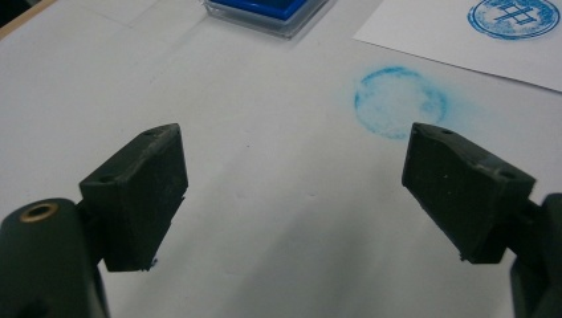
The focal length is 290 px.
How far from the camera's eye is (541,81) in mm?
138

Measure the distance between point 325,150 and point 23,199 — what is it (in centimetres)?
18.3

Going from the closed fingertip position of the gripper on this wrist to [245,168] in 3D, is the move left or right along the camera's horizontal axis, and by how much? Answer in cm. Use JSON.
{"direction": "left", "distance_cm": 2.3}

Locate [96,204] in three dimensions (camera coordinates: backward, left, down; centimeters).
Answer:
(-6.6, 4.3, 1.1)

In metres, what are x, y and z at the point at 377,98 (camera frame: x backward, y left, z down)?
(-0.155, -0.052, -0.033)

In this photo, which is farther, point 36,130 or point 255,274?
point 36,130

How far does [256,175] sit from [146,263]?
7.8 cm

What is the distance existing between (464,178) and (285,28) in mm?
156

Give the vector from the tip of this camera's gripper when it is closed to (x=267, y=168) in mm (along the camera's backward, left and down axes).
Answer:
(-39, 12, 9)

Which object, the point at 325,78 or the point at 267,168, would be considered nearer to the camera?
the point at 267,168

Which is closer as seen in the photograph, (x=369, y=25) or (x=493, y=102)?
(x=493, y=102)

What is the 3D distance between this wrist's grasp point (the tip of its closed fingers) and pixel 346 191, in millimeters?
40

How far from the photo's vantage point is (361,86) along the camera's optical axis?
0.530 feet

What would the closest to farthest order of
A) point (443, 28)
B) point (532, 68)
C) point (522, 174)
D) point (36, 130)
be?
point (522, 174)
point (532, 68)
point (443, 28)
point (36, 130)

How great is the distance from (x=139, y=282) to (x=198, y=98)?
0.111 m

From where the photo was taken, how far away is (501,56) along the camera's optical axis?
5.93 inches

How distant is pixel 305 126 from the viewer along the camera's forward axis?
156 millimetres

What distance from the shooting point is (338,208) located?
0.128 metres

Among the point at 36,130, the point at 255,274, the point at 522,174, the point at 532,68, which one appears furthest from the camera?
the point at 36,130

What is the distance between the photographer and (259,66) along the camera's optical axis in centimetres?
18.9

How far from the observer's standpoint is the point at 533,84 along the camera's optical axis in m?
0.138

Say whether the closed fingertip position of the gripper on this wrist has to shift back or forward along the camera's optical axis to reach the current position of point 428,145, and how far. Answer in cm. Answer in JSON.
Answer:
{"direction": "back", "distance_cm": 2.0}

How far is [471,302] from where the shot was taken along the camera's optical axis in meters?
0.100

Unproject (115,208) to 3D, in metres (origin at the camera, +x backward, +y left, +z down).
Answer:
(-0.067, 0.039, 0.011)

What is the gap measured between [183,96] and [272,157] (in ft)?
0.274

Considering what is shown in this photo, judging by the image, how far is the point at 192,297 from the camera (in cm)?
12.1
